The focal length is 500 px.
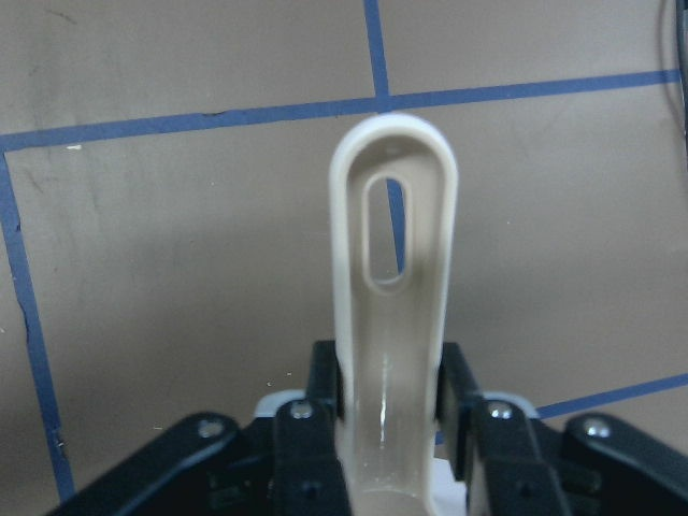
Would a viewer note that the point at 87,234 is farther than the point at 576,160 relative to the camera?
No

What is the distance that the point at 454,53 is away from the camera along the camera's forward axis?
0.34 m

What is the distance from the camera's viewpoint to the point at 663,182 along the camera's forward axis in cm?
37.2

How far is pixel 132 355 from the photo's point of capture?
30.6 cm

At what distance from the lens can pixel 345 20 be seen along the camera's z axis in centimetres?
32.6

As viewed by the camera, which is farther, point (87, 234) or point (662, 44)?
point (662, 44)

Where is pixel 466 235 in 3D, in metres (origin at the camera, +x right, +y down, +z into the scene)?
(0.081, -0.014, 0.343)

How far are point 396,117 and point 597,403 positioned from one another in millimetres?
331

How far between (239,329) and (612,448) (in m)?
0.25

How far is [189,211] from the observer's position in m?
0.31

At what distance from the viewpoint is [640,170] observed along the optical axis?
1.207ft

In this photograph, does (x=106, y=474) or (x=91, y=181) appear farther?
(x=91, y=181)

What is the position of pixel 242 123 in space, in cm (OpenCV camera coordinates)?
(-6.7, -8.5, 31.5)

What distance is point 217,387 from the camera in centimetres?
31.6

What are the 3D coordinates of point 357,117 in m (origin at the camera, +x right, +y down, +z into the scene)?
(0.006, -0.092, 0.329)

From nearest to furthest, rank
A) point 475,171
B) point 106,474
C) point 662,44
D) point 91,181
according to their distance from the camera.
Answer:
point 106,474
point 91,181
point 475,171
point 662,44

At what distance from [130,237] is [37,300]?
0.215 feet

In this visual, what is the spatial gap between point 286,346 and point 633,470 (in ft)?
0.82

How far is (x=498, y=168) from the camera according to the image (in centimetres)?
34.7

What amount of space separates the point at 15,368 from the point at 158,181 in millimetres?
140

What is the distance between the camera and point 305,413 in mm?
107

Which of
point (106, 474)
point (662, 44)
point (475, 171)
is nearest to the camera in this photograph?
point (106, 474)

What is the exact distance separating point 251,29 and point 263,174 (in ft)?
0.30
